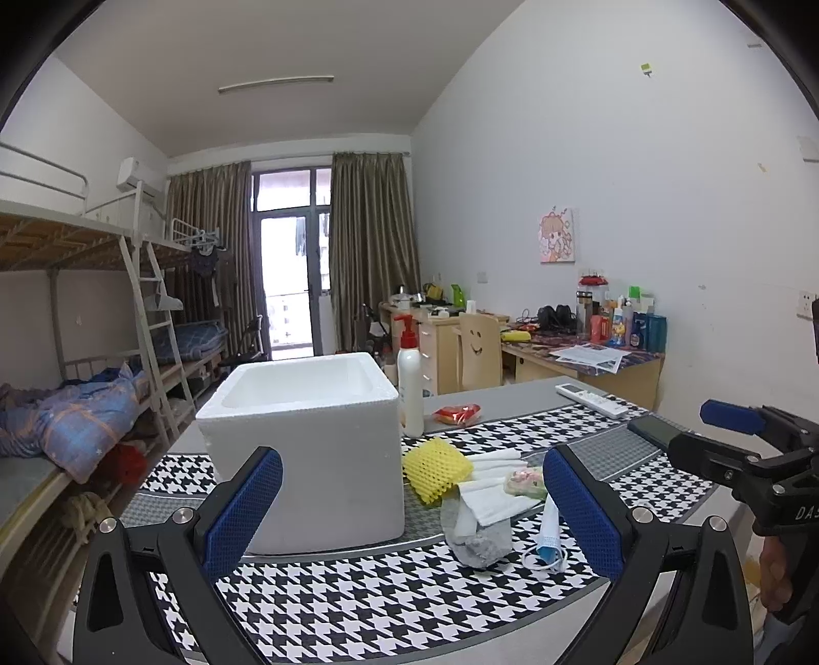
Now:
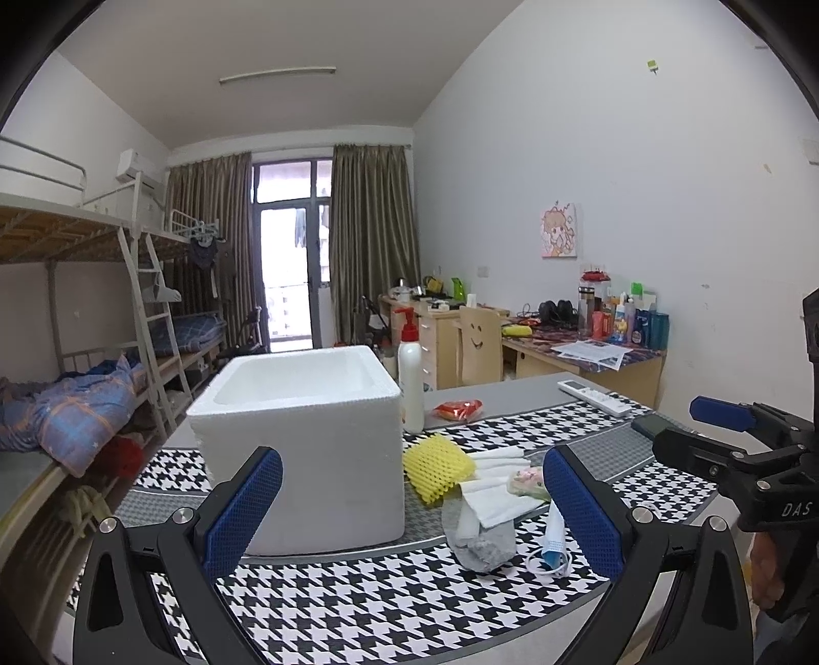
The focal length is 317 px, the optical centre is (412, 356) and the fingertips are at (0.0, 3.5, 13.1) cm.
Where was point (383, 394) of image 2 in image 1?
[382, 397]
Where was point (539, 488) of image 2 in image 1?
[536, 487]
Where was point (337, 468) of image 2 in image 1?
[338, 468]
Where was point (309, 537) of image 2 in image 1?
[312, 535]
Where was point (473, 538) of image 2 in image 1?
[471, 536]
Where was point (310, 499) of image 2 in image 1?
[313, 499]
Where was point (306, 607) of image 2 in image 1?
[310, 603]
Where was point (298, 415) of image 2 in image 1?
[300, 417]
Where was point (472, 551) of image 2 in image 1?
[469, 548]
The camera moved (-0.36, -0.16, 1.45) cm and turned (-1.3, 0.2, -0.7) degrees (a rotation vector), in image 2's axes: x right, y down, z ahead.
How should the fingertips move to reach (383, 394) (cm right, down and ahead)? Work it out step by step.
In image 1: (382, 397)
Lens distortion: small
With the camera's turn undone = (382, 397) rotated by (1.3, -0.2, 0.7) degrees = (381, 389)
Parallax in y = 389 - 394 = -5 px, too small to triangulate
Depth ≈ 23.8 cm
Right of the camera = (x - centre x) * depth / focal length = (383 - 412) * 23.8 / 317 = -2.2 cm
Down from the camera = (y - centre y) * depth / focal length = (394 - 356) * 23.8 / 317 = 2.9 cm
From the fingertips = (right, down, depth) - fingertips = (-2.2, 2.9, 23.8) - (0.0, 3.5, 13.1) = (-2.2, -0.6, 10.7) cm
Between the fingers? no
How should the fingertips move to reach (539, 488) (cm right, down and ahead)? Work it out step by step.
In image 1: (536, 487)
Lens distortion: too large to triangulate
Depth ≈ 31.5 cm
Right of the camera ≈ 14.4 cm
Down from the camera ≈ 14.9 cm
From the fingertips = (right, down, depth) - fingertips = (14.4, 14.9, 31.5) - (0.0, 3.5, 13.1) = (14.4, 11.4, 18.4) cm
Between the fingers? no
